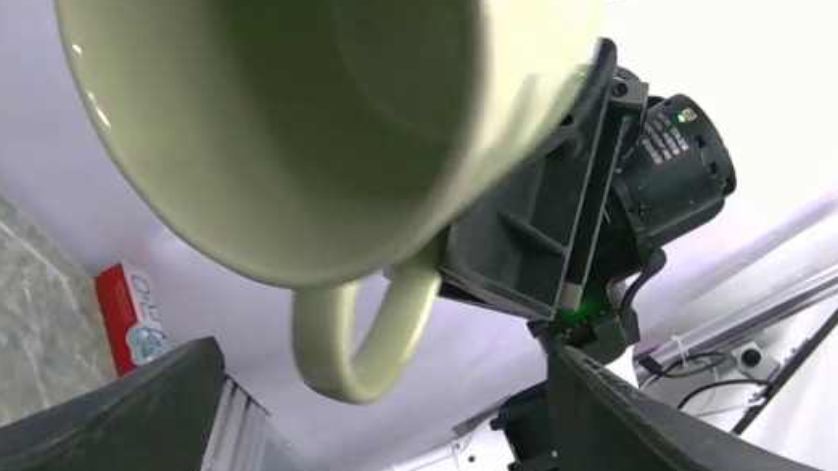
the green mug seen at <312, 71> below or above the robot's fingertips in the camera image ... above
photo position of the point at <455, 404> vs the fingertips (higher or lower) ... lower
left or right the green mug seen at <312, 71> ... left
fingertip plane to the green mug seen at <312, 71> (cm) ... 7
